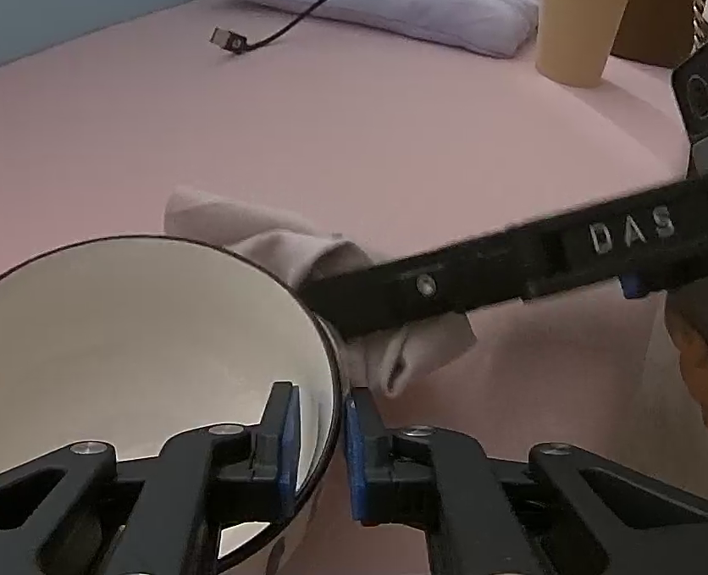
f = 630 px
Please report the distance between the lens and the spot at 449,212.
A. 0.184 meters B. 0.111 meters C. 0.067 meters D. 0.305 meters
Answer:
D
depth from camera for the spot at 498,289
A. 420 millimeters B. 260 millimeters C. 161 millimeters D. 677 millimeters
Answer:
C
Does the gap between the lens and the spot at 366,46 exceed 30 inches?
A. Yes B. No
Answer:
B
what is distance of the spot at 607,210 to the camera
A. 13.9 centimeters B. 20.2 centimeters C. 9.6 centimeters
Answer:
A
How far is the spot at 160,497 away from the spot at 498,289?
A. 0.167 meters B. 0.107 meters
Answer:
B
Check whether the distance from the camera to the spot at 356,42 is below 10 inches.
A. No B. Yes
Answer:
A
